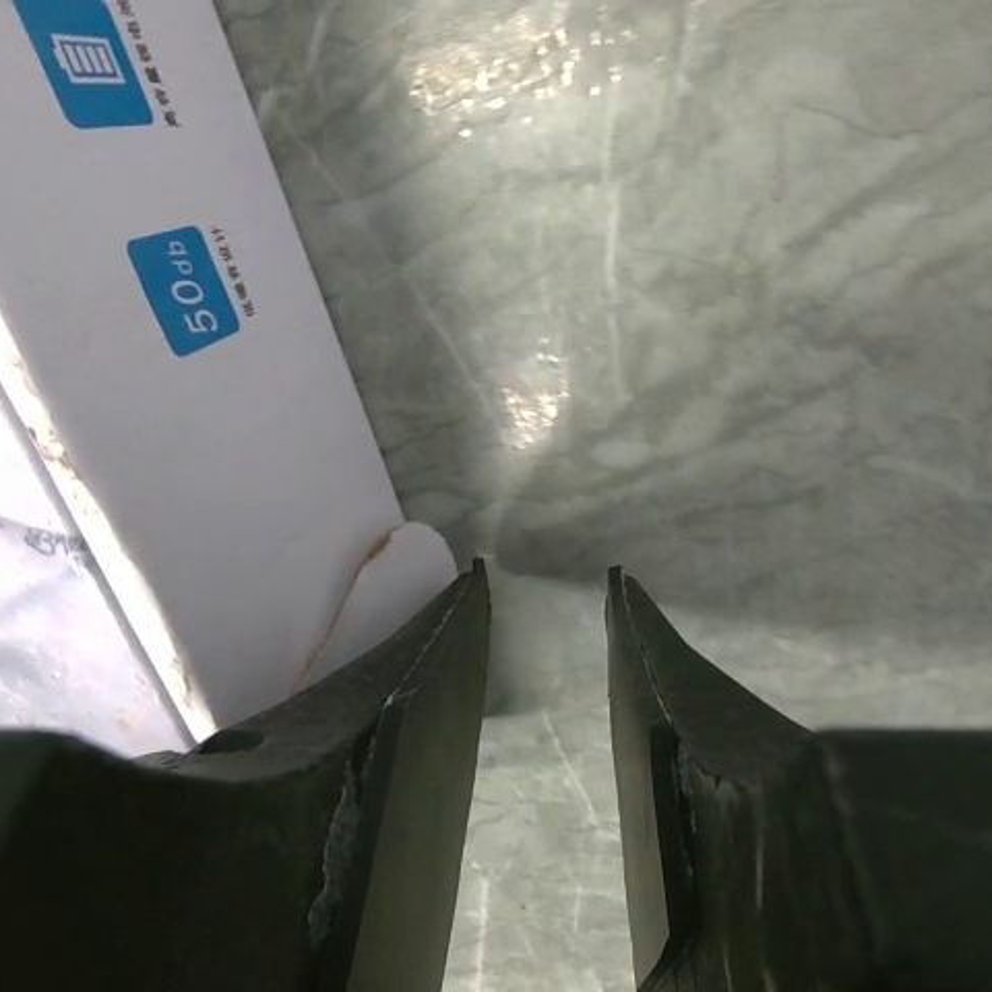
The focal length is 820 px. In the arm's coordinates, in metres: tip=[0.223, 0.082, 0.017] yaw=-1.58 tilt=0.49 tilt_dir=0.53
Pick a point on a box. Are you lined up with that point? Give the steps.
Box: pixel (91, 197)
Where the gripper would land: (558, 569)
Gap right in the image: about -0.046 m
Gap up in the image: about 0.072 m
Image right, in the arm's axes = (cos(yaw), sin(yaw)) = (cos(-1.58), sin(-1.58)) = (-0.009, -1.000)
Image up, in the arm's axes = (-sin(yaw), cos(yaw)) = (1.000, -0.009)
Move = gap right * image right + gap up * image up = -0.046 * (-0.009, -1.000) + 0.072 * (1.000, -0.009) = (0.072, 0.045) m
Target = tip + move = (0.223, 0.082) + (0.072, 0.045) = (0.295, 0.127) m
Distance to move = sqrt(0.072^2 + 0.045^2) = 0.085 m
Lined up (within 0.02 m)? 0.085 >= 0.02, so no
